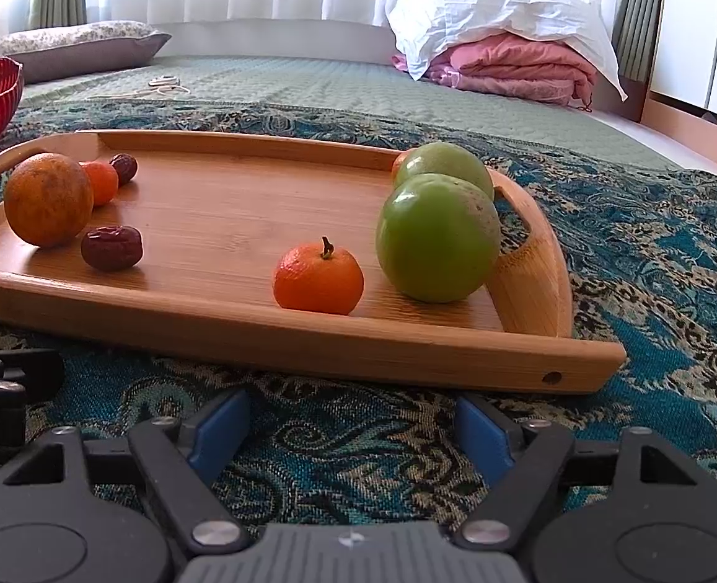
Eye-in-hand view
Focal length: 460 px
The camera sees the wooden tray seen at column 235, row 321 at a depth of 156 mm.
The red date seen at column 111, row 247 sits 194 mm from the camera.
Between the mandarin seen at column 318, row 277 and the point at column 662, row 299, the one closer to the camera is the mandarin seen at column 318, row 277.
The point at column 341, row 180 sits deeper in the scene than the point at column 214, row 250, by 110 mm.
